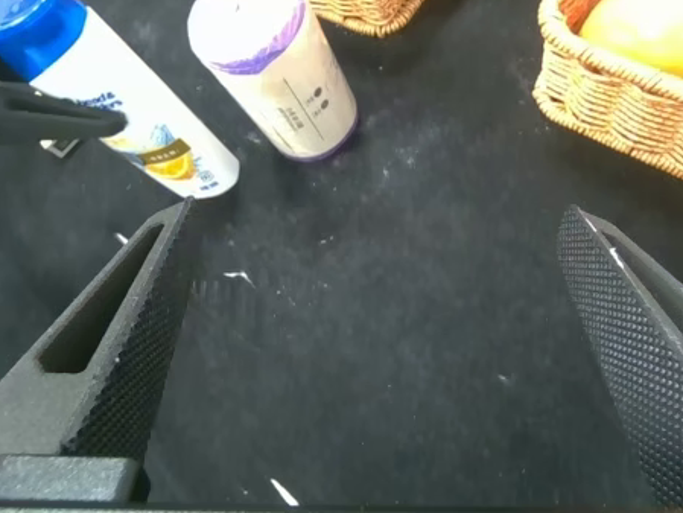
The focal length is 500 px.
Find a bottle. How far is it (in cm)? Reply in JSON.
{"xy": [259, 43], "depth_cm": 23.9}
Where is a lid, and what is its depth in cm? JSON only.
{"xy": [248, 9], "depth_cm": 24.5}
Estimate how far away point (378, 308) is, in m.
0.291
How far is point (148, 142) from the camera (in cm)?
28.9
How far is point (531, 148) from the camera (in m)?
0.294
